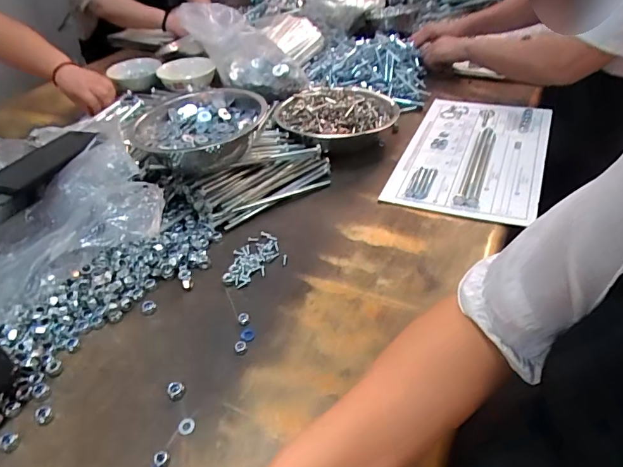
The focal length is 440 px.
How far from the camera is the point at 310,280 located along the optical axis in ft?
1.93

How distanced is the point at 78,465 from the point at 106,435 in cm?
3.3

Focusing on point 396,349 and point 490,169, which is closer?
point 396,349

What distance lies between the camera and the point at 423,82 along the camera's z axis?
3.533 ft

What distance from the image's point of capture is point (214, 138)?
698 millimetres

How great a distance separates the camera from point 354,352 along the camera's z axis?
0.49 m

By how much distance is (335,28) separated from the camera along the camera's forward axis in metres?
1.29

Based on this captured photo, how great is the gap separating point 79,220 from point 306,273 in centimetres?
30.9

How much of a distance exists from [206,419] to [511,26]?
1191 mm

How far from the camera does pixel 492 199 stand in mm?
678

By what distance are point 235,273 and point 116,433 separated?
0.23 metres

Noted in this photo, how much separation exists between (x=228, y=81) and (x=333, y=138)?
10.10 inches

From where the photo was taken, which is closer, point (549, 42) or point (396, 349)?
point (396, 349)

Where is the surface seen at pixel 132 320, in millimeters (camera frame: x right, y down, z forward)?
(-227, 110, 547)

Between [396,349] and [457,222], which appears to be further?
[457,222]

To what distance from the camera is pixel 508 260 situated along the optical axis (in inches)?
13.45

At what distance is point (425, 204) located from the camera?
691mm

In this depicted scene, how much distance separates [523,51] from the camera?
1.05 meters

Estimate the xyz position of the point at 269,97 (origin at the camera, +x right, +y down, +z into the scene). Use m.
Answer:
(-0.085, -0.274, 0.881)

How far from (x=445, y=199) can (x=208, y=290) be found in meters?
0.39

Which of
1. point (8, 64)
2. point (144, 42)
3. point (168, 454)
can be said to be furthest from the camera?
point (144, 42)

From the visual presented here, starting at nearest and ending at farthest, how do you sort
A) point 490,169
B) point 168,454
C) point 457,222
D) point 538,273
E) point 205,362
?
point 538,273, point 168,454, point 205,362, point 457,222, point 490,169

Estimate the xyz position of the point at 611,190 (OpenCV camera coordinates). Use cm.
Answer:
(19.6, -2.8, 29.1)
